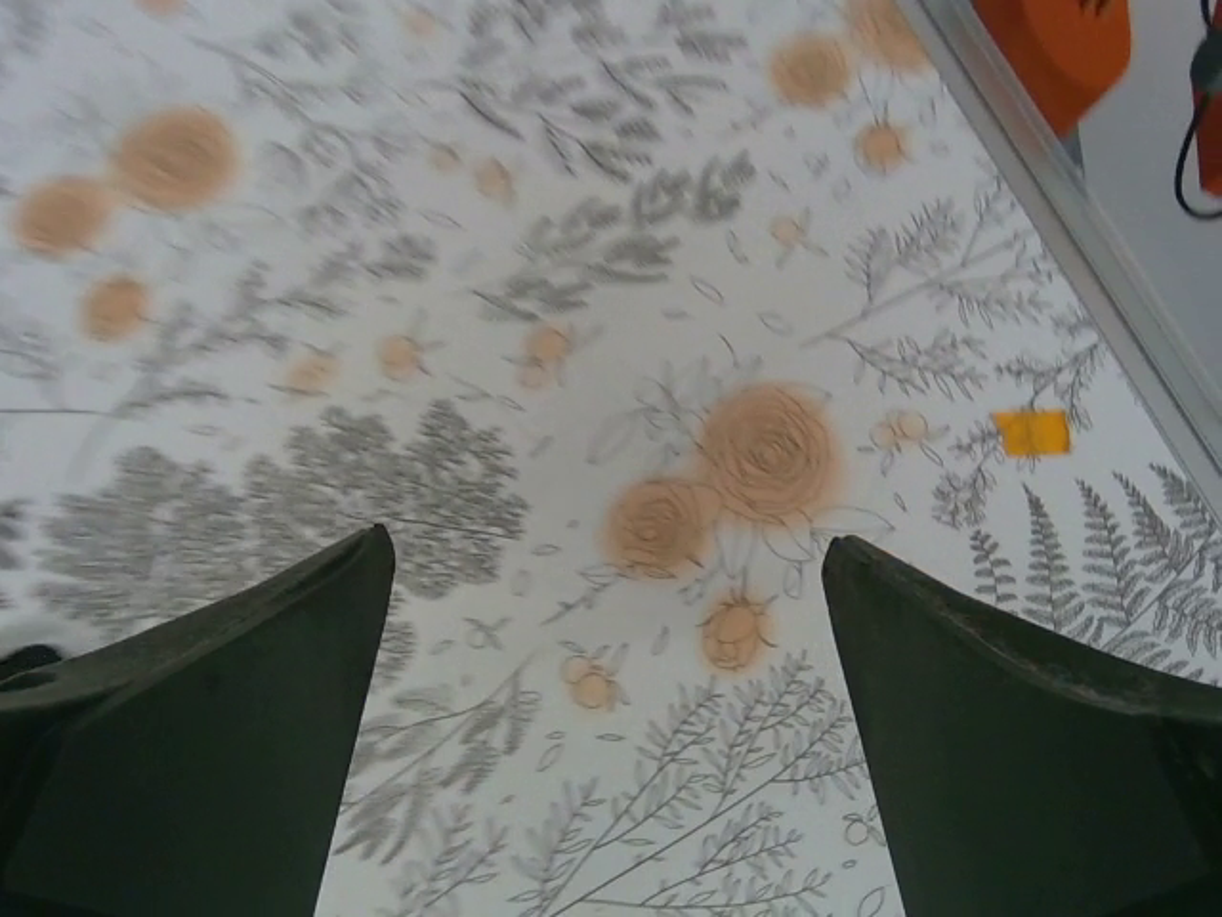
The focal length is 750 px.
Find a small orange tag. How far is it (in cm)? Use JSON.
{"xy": [1032, 432], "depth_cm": 24.1}
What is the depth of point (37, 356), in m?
0.23
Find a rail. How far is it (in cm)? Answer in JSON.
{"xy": [1051, 172], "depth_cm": 27.2}
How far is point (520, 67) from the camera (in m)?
0.26
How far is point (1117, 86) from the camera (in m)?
0.28
